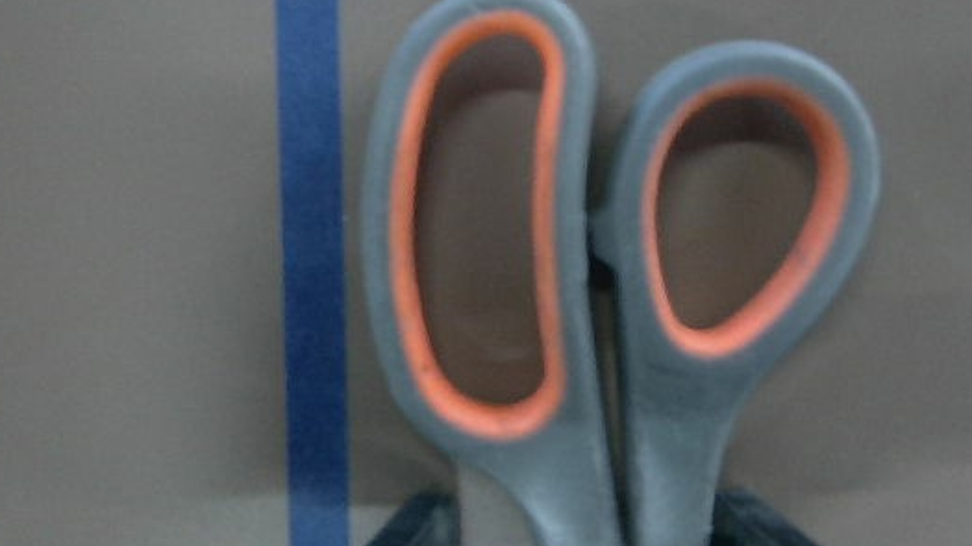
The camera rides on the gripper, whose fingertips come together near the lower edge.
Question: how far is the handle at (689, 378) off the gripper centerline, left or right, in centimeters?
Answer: right 1.6 cm

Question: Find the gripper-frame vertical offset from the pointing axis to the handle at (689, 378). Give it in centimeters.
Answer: up 3.5 cm

